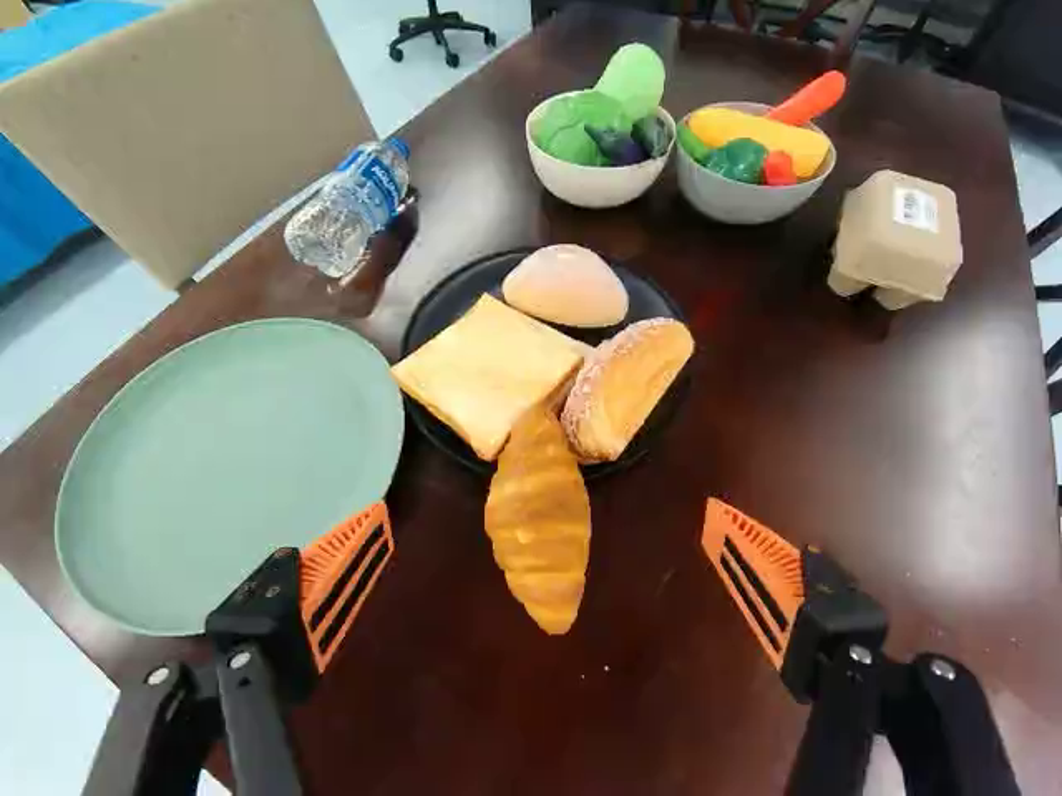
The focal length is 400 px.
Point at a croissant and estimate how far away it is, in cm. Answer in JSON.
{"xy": [540, 521], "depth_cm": 23.7}
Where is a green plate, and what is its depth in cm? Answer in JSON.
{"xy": [226, 463], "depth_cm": 31.1}
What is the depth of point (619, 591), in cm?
26.8
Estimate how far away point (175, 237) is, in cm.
62.1
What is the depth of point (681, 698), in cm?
23.8
